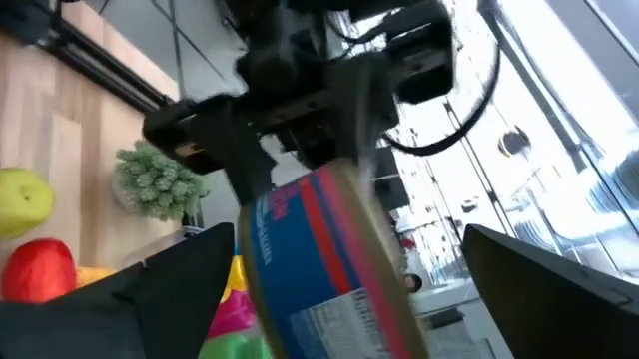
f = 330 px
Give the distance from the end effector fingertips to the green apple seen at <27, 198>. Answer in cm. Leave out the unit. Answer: 38.6
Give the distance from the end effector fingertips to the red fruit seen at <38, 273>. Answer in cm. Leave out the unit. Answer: 38.6
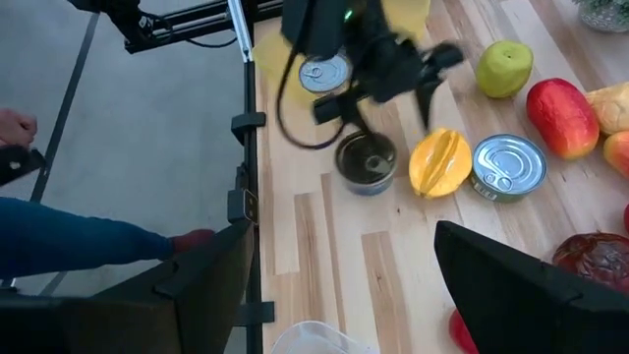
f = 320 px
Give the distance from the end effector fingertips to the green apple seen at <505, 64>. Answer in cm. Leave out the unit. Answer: 43.9
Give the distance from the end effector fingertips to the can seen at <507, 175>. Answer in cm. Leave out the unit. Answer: 36.7
